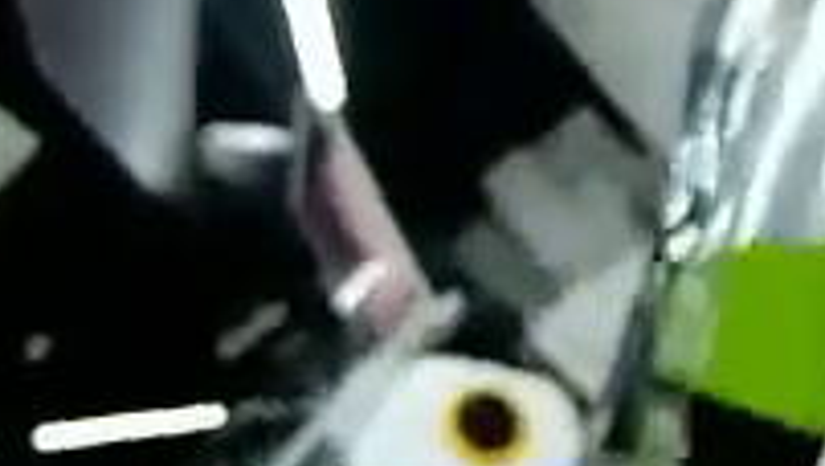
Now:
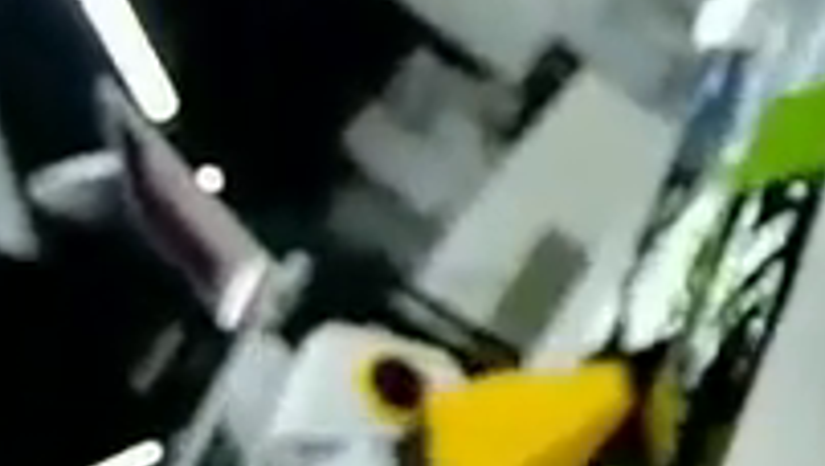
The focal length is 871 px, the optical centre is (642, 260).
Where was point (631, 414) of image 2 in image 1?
moved
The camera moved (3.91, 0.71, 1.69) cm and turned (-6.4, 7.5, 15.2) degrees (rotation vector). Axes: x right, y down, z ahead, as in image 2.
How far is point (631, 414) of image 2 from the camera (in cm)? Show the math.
In image 1: it moved, so can't triangulate
Estimated depth ~ 17.0 cm
